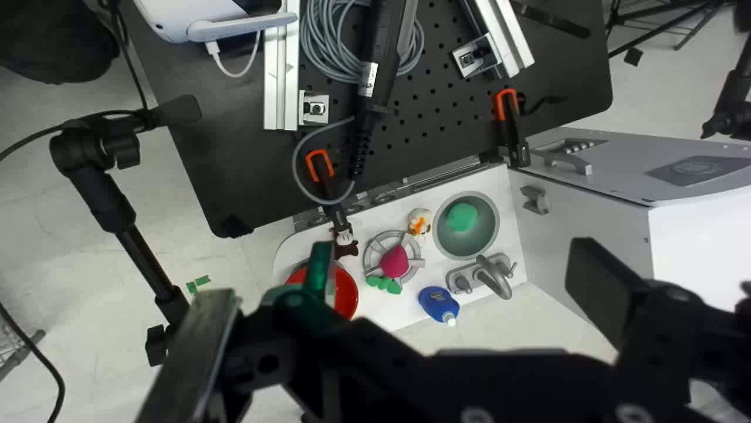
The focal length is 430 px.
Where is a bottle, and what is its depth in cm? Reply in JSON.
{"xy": [439, 304], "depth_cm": 95.5}
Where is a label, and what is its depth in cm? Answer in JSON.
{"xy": [366, 86], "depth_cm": 49.9}
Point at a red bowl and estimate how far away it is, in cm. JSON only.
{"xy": [345, 300], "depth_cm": 91.3}
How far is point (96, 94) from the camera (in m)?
1.16
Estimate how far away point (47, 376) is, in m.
1.30
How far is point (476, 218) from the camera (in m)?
1.00
